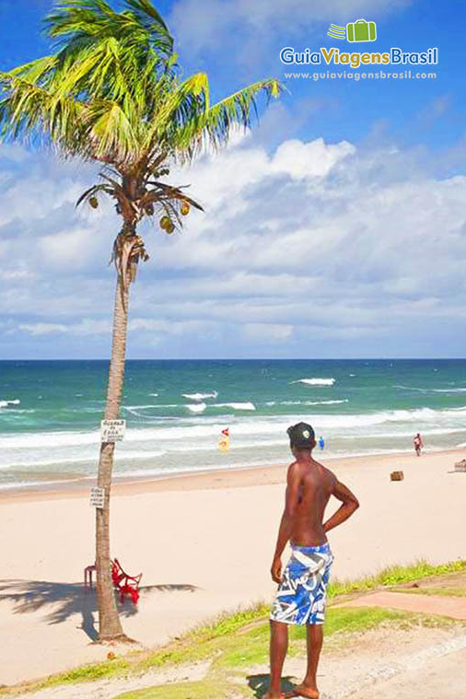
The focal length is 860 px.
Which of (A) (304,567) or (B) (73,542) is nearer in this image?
(A) (304,567)

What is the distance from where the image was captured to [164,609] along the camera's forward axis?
1272 centimetres

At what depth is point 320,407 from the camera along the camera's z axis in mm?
70880

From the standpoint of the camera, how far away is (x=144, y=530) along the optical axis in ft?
66.9

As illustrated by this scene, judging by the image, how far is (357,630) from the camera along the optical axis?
279 inches

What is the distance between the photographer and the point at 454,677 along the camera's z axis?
20.0 feet

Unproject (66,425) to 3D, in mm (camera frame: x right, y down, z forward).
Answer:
(-10672, 4851, 55125)

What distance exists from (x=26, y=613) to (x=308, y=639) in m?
7.92

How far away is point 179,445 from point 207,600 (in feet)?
99.7

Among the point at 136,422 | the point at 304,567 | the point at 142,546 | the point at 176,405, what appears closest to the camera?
the point at 304,567

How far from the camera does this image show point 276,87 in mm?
10706

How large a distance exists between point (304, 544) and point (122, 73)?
6839 millimetres

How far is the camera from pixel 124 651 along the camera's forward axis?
10.3 m

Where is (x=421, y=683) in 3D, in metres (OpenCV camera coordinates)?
(1.31, 2.33, 5.98)

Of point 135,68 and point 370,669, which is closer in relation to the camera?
point 370,669

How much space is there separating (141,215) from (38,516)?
13757mm

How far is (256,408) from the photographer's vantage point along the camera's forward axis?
234 feet

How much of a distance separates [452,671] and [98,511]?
18.0ft

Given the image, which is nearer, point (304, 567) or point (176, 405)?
point (304, 567)

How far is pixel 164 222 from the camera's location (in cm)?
1077

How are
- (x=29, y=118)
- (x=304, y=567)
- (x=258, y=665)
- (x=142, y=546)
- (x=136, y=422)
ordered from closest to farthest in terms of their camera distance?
1. (x=304, y=567)
2. (x=258, y=665)
3. (x=29, y=118)
4. (x=142, y=546)
5. (x=136, y=422)

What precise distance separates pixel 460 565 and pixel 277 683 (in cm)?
705

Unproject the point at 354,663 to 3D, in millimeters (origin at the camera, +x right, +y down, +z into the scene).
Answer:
(905, 2346, 6414)
